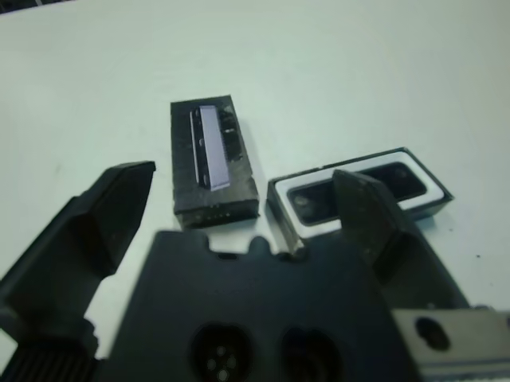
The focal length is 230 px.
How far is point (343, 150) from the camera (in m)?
0.216
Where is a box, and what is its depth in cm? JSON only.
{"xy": [215, 189], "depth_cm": 16.4}
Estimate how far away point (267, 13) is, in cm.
36.4
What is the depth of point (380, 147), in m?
0.216
